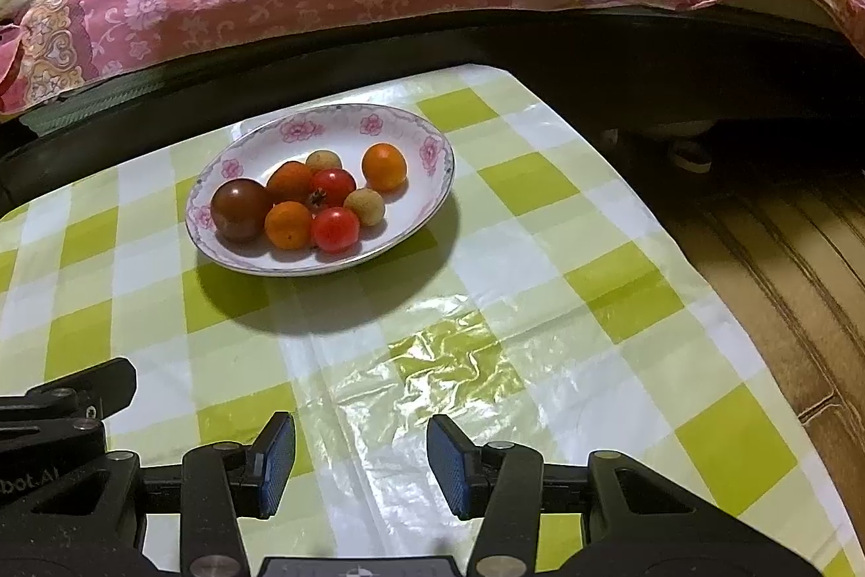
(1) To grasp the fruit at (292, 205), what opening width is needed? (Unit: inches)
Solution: 1.2 inches
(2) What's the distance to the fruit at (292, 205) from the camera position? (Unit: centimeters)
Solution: 29.5 centimeters
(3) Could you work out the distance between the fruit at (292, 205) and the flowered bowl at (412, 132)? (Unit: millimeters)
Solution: 112 millimeters
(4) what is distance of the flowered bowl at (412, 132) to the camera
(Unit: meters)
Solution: 0.340 meters
